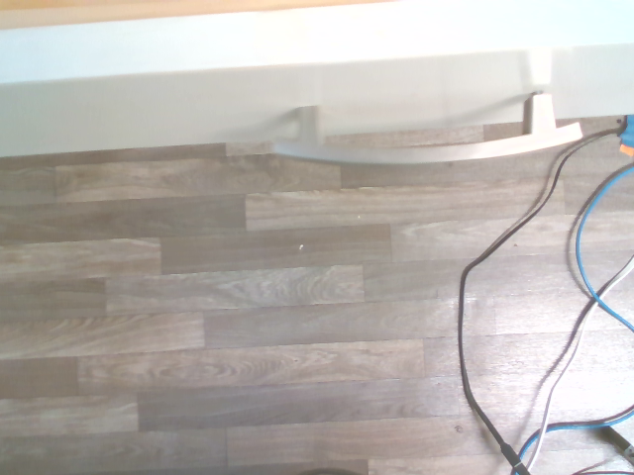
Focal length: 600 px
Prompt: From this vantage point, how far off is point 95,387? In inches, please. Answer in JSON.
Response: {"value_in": 40.3}

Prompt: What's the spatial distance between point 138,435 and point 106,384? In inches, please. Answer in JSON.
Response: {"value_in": 4.0}

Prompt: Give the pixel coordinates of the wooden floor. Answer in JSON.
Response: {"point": [249, 298]}

